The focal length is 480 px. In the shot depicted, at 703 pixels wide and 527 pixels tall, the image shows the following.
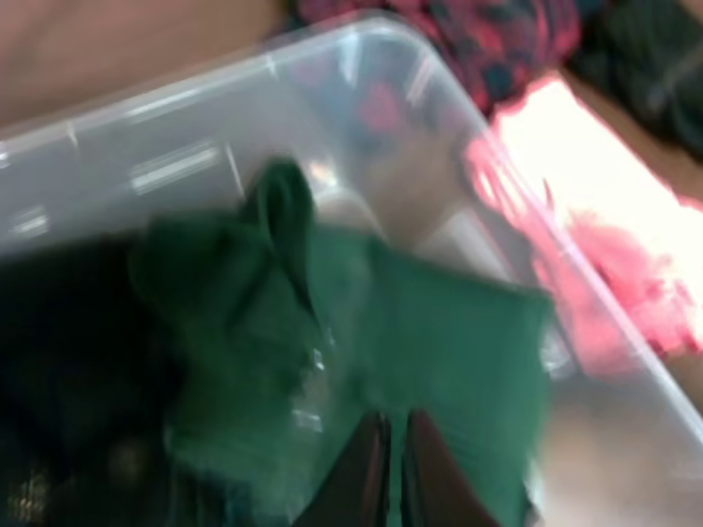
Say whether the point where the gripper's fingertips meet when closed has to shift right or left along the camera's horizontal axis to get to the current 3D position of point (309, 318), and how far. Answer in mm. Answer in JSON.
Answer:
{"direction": "left", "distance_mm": 24}

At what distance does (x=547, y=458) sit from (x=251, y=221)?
23.9 cm

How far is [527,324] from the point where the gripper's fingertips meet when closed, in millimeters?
127

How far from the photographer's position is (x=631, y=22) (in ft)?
1.28

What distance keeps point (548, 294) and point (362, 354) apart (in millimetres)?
89

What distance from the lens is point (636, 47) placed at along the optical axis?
382mm

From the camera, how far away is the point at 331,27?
34.3cm

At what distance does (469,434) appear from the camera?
19.2cm

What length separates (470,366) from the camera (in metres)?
0.20

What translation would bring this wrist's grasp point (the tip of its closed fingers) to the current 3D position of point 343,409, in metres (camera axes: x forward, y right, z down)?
(0.119, -0.009, 0.031)

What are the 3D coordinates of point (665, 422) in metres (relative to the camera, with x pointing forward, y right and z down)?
(0.191, 0.133, 0.068)

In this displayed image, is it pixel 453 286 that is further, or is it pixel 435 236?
pixel 435 236

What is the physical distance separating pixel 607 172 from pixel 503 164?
190 millimetres

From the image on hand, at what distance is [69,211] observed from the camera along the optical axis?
0.816 ft

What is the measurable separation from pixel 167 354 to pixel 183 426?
0.04 metres

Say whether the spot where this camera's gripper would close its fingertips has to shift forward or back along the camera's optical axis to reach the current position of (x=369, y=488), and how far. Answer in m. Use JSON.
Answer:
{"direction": "back", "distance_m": 0.032}

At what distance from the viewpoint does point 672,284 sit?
324 mm

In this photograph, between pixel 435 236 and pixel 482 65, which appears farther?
pixel 482 65

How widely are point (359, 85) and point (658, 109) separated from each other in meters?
0.29

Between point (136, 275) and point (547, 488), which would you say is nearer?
point (136, 275)

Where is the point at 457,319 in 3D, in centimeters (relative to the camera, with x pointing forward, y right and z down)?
(20.8, 4.7, 2.5)

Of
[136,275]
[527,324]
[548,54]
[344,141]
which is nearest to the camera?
[527,324]

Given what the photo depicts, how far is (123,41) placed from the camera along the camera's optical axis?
0.35 m

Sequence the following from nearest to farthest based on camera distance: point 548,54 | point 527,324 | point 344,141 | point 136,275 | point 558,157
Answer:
point 527,324, point 136,275, point 344,141, point 558,157, point 548,54

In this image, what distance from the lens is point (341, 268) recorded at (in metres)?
0.23

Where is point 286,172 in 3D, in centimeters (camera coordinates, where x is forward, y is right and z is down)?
(21.6, -2.9, -4.1)

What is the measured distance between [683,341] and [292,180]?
11.56 inches
